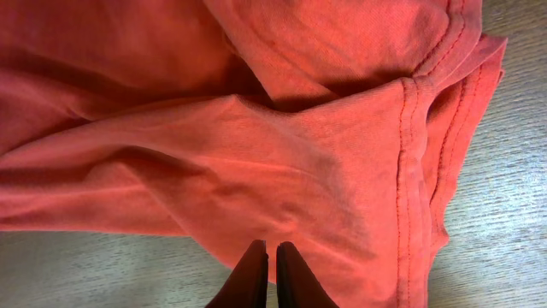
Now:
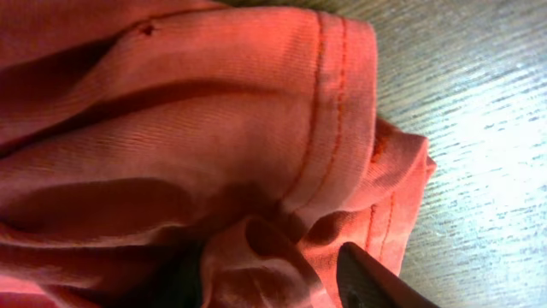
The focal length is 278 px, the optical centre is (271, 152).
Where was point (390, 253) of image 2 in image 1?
[464, 140]
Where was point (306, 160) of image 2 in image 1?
[434, 48]
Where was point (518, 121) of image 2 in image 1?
out of view
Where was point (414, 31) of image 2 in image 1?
out of view
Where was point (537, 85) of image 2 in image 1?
out of view
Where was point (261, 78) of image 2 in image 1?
out of view
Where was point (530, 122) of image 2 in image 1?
out of view
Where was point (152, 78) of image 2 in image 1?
out of view
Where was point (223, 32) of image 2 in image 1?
out of view
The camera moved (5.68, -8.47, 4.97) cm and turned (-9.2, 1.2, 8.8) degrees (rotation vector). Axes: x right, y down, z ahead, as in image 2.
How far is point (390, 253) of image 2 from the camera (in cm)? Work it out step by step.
Same point in image 1: (464, 140)
Lens distortion: small
With the camera's turn undone = (464, 140) rotated by (9.2, -1.2, -8.8) degrees = (453, 66)
Disparity in y = 66 - 253 = -187 px
Pixels from centre = 66 - 152 = -86 px
Depth = (focal length × move down - pixels from centre × move ahead) / disparity = (278 × (-8.47) - (-86) × 4.97) / (-187) = (-2354.66 - (-427.42)) / (-187) = -1927.24 / (-187) = 10.3 cm
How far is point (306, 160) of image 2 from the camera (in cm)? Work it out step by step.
Same point in image 1: (434, 48)
Lens distortion: small
With the camera's turn undone = (434, 48) rotated by (9.2, -1.2, -8.8) degrees = (417, -31)
Disparity in y = -31 - 160 = -191 px
Pixels from centre = -31 - 152 = -183 px
Depth = (focal length × move down - pixels from centre × move ahead) / disparity = (278 × (-8.47) - (-183) × 4.97) / (-191) = (-2354.66 - (-909.51)) / (-191) = -1445.15 / (-191) = 7.6 cm
